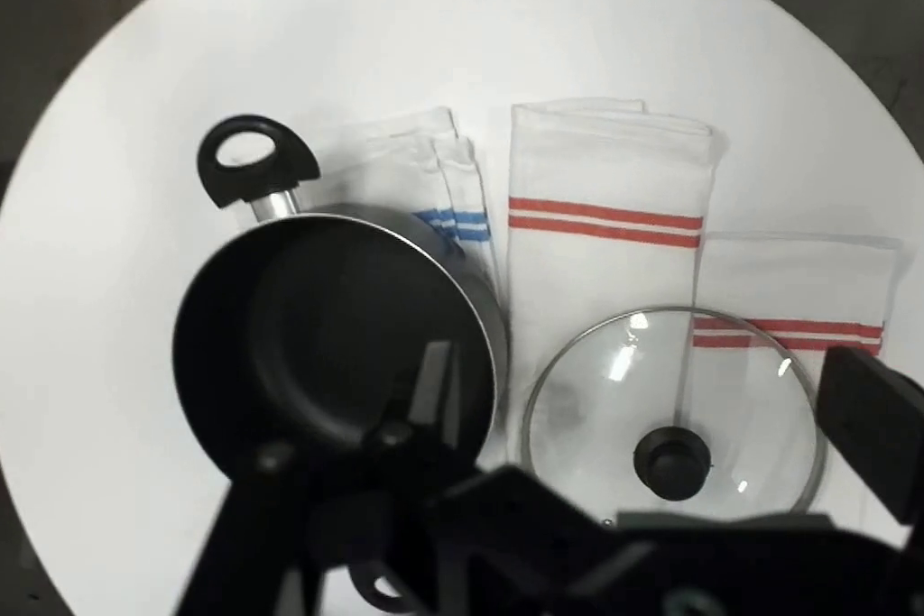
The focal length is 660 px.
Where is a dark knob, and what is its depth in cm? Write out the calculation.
Pixel: (673, 455)
Opposite edges: (644, 435), (701, 486)
Span in the image = √((701 − 644)² + (486 − 435)²) = 76 px
Physical span ≈ 5.8 cm
Distance = focal length × physical span / span in the image = 660 × 5.8 / 76 = 50.4 cm
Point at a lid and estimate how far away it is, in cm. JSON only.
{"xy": [669, 418], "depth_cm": 56.3}
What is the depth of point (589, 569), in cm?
8.1
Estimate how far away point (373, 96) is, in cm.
53.0
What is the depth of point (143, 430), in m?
0.639
